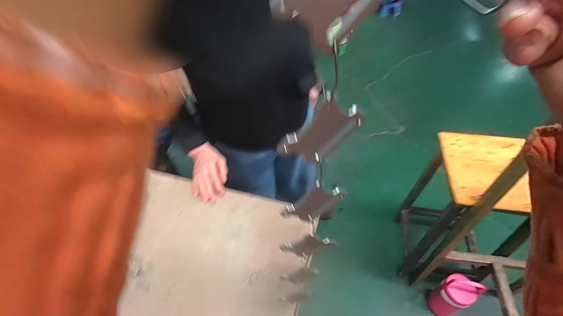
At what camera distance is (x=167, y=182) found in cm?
73.2

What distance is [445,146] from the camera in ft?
3.354

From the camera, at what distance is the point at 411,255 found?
126.8cm

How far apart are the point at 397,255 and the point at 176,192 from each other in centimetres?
108.0

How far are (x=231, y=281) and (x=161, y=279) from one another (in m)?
0.140

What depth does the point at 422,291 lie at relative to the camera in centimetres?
130.0

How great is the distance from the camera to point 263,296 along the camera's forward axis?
21.94 inches

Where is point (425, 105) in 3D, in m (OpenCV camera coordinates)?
(0.842, -0.308, 1.734)

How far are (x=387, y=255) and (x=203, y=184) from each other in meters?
1.031

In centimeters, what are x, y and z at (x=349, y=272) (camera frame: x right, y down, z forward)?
(30.8, 52.4, 135.0)

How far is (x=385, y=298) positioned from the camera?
129.3 centimetres

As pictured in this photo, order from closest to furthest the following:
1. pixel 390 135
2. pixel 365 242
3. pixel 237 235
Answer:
1. pixel 237 235
2. pixel 365 242
3. pixel 390 135

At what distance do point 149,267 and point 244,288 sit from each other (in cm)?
19.9

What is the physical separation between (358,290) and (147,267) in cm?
101.2

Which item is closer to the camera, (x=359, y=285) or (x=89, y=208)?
(x=89, y=208)

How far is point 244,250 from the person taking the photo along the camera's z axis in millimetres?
625

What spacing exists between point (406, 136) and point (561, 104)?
1873mm

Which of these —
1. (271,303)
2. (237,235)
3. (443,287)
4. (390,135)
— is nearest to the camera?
(271,303)

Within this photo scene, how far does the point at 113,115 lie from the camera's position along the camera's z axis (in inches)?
2.37

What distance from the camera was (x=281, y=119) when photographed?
0.718 metres

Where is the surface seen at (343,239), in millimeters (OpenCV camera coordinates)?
(298, 392, 1428)

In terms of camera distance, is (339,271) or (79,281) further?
(339,271)

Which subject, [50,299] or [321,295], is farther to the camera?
[321,295]
